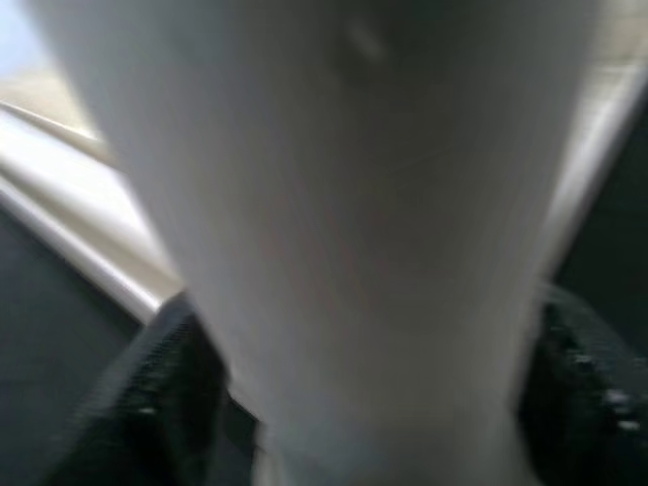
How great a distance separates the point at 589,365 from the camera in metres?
0.060

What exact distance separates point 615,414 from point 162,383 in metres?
0.064

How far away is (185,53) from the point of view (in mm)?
36

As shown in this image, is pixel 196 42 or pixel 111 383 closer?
pixel 196 42

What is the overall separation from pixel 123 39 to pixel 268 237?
0.023 metres

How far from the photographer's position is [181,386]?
0.213 feet

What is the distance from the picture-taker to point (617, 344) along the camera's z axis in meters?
0.063

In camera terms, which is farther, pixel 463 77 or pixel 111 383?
pixel 111 383

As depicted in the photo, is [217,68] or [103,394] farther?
[103,394]

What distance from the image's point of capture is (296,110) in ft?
0.126

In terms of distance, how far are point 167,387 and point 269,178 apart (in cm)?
3.9

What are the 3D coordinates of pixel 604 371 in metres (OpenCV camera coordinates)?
(0.040, 0.019, 0.059)

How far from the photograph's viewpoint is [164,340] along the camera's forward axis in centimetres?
6.4

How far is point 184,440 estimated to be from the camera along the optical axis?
0.217 ft

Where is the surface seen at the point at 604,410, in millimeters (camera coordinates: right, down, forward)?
(39, 24, 58)

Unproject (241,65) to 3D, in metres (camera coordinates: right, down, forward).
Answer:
(-0.008, -0.016, 0.037)

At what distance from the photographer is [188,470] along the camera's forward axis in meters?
0.066

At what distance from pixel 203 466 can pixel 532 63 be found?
75 millimetres

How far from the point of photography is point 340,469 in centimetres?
6.4

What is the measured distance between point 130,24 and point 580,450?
0.262ft
